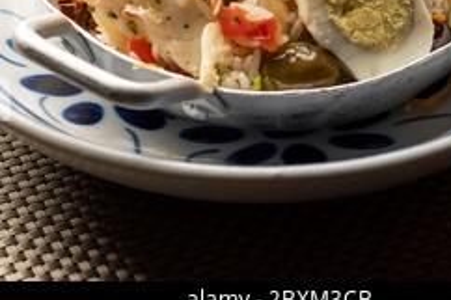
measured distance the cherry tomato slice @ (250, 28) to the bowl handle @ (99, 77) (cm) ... 6
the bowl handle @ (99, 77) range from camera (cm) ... 72
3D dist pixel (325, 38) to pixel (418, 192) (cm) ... 6
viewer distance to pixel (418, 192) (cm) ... 76
